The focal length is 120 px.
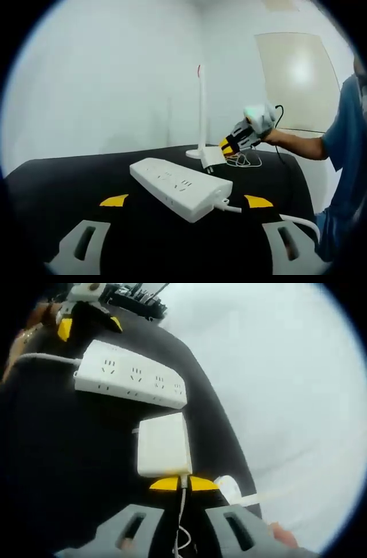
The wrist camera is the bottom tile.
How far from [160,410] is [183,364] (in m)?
0.297

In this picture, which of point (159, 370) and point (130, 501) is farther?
point (159, 370)

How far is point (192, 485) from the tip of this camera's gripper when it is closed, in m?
0.038

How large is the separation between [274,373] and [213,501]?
535 mm

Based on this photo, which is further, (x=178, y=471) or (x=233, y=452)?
(x=233, y=452)

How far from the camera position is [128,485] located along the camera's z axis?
4.46 inches

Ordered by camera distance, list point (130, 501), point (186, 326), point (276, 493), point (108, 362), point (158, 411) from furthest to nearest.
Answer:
point (186, 326), point (276, 493), point (158, 411), point (108, 362), point (130, 501)

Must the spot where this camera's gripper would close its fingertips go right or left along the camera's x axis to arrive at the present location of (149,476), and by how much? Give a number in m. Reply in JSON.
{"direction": "left", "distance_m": 0.048}

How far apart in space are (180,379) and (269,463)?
1.494 ft

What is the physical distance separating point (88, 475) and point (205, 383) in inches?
20.05

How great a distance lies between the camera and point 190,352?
0.641 metres

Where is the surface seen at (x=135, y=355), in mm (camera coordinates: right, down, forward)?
(-88, -117, 181)

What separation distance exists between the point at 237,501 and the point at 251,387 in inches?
17.13

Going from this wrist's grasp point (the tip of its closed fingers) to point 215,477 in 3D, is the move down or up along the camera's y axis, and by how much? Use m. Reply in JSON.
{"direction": "down", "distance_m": 0.066}

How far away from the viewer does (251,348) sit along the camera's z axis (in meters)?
0.434

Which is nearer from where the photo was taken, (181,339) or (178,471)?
(178,471)

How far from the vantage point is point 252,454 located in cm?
43.2

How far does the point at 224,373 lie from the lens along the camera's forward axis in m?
0.532

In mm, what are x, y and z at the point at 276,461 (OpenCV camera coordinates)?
(362, 159, 362)

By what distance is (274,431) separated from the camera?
0.380 m

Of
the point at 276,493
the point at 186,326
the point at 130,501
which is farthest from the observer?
the point at 186,326

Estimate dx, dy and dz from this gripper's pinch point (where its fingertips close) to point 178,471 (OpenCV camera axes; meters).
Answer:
(-0.017, -0.010, -0.023)

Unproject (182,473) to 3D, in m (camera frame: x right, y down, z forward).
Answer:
(-0.003, 0.049, 0.106)

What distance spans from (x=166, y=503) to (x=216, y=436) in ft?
0.926

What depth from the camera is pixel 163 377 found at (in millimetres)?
207

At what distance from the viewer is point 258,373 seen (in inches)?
16.78

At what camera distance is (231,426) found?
490 mm
